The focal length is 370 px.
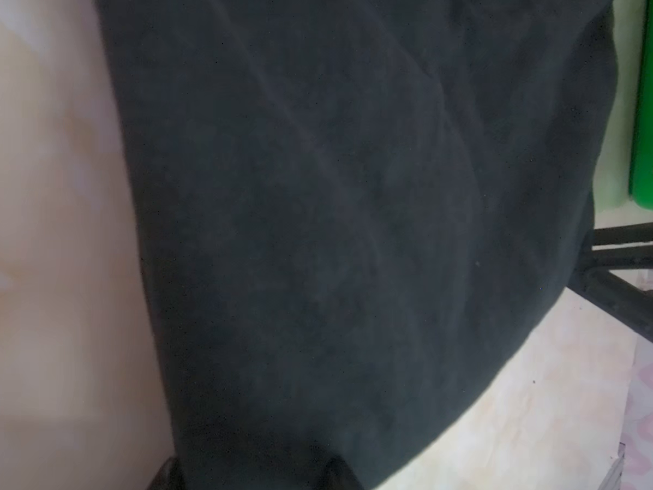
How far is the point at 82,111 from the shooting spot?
66 mm

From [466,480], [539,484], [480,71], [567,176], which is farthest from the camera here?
[539,484]

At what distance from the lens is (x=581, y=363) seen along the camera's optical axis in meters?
0.39

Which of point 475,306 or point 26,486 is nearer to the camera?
point 26,486

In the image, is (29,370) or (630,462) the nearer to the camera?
(29,370)

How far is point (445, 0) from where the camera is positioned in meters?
0.12

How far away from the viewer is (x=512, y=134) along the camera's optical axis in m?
0.17

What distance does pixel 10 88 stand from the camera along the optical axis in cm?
5.8

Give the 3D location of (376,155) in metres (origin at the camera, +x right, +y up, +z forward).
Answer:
(0.012, 0.022, 0.105)

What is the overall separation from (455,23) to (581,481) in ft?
1.67

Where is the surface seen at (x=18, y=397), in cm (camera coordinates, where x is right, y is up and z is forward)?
(-6.1, -2.8, 6.1)

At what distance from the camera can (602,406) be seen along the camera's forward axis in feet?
1.62

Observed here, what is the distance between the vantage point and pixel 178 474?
7.9cm

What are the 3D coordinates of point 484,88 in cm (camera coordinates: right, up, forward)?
(5.4, 5.2, 15.0)

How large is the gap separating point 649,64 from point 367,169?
419 mm

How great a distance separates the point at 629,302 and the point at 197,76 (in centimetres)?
22.7

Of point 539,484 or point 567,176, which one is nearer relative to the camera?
point 567,176

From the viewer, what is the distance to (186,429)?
82 mm

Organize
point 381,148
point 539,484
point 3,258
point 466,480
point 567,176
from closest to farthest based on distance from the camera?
point 3,258
point 381,148
point 567,176
point 466,480
point 539,484

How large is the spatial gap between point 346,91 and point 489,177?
0.09m

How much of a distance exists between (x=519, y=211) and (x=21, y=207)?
0.18 meters

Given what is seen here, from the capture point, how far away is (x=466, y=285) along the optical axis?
152 millimetres

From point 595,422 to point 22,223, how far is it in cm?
57.6
